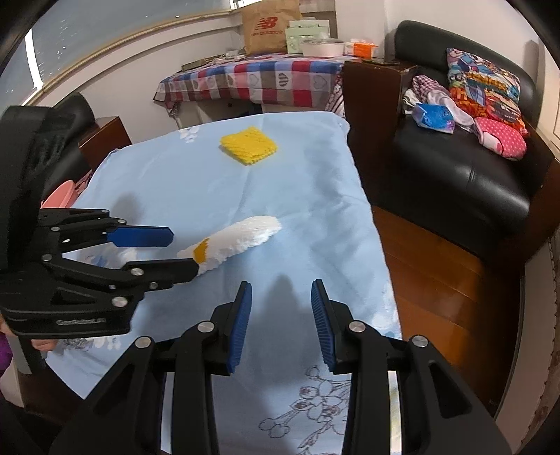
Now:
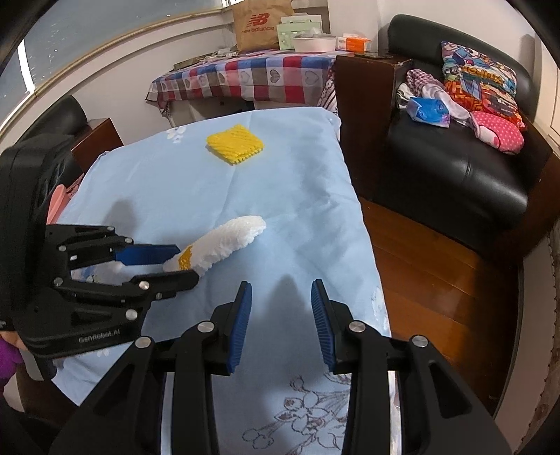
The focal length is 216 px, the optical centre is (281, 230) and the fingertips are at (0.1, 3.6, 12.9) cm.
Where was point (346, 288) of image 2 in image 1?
[360, 283]
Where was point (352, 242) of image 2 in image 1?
[364, 241]
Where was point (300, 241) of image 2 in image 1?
[314, 239]
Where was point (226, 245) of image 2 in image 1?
[243, 241]
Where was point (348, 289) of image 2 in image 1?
[362, 284]
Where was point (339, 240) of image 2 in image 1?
[351, 239]
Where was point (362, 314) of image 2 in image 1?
[374, 306]
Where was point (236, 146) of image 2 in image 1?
[250, 148]
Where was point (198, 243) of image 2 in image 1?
[215, 237]
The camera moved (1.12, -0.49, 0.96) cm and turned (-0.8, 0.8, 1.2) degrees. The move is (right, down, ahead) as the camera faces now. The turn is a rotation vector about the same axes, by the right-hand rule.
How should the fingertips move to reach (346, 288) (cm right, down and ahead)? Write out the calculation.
Same point in image 1: (360, 283)
Lens distortion: too large to triangulate
Depth ≈ 14.2 cm
Right of the camera ≈ 4.6 cm
Down from the camera ≈ 4.0 cm
Offset = (right, down, depth) - fingertips = (4.6, 4.0, 14.2) - (0.1, 3.6, 12.9) = (4.5, 0.4, 1.3) cm
Between the fingers? maybe
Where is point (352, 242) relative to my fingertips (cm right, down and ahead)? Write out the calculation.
Same point in image 1: (364, 241)
Lens distortion: small
Without the rotation = (364, 241) rotated by (0.8, -0.8, -1.2) degrees = (361, 236)
Shift in x = 361 - 352 = 9 px, too small to triangulate
Depth ≈ 16.3 cm
Right of the camera ≈ 5.6 cm
Down from the camera ≈ 0.9 cm
Offset = (right, down, depth) - fingertips = (5.6, 0.9, 16.3) - (0.1, 3.6, 12.9) = (5.5, -2.7, 3.4) cm
Between the fingers? no
